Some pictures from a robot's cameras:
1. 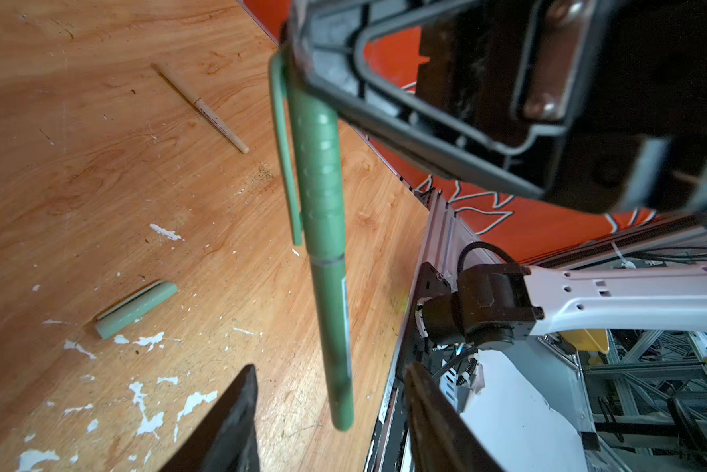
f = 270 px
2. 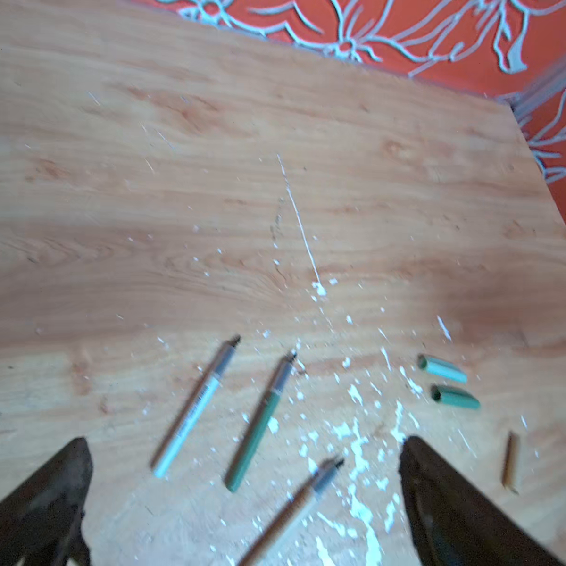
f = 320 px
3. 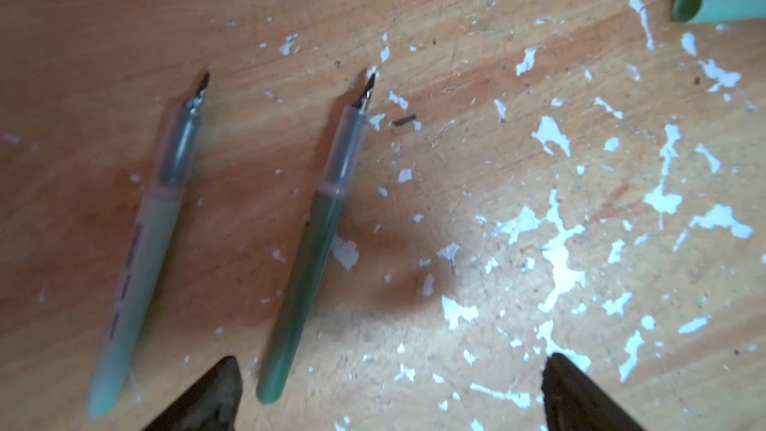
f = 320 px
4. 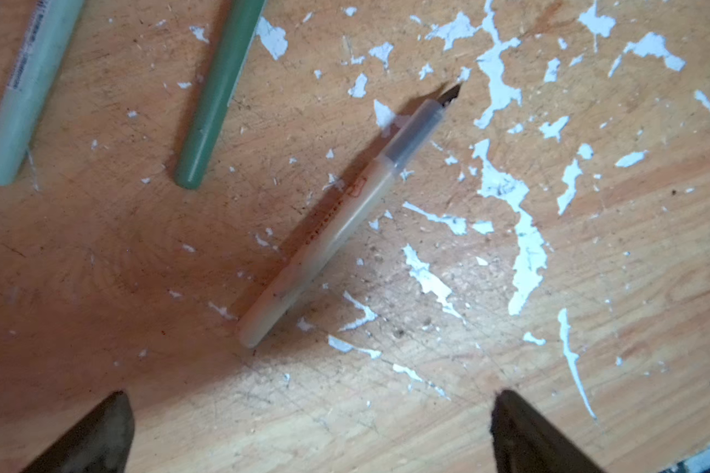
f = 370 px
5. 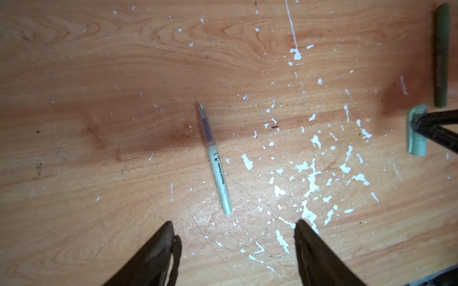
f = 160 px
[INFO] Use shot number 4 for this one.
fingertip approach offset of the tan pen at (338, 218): 5.7 centimetres.
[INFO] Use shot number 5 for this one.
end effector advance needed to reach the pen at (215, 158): 9.5 centimetres.
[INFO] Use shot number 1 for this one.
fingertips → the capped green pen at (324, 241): 4.8 centimetres.
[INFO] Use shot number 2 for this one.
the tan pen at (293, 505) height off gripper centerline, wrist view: 20.2 centimetres down.
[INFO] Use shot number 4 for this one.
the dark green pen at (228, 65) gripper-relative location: 2.7 centimetres to the left; 6.9 centimetres up; 7.4 centimetres forward.
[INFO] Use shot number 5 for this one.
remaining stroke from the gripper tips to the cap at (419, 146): 9.9 centimetres.
